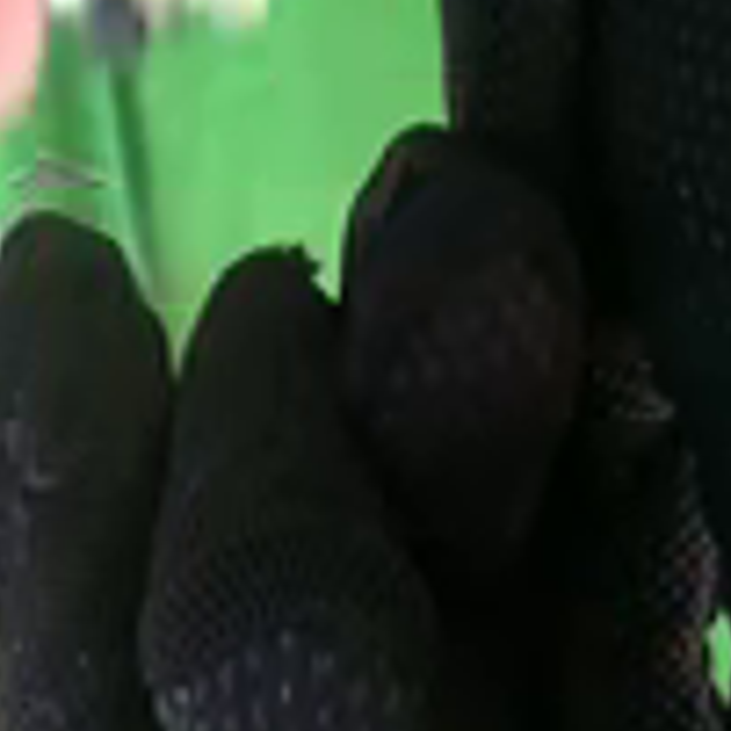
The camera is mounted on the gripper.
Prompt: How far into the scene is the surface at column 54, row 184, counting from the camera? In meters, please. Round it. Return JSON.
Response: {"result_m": 1.38}

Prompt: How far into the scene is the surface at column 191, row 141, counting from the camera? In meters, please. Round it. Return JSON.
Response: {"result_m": 1.36}

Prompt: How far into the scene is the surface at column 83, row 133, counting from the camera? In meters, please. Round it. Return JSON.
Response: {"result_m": 1.37}

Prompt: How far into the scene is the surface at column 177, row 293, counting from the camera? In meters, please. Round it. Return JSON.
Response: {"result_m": 1.41}

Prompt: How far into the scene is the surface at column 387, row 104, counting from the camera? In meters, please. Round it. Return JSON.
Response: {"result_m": 1.31}

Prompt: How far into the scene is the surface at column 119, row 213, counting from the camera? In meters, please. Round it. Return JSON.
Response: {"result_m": 1.38}

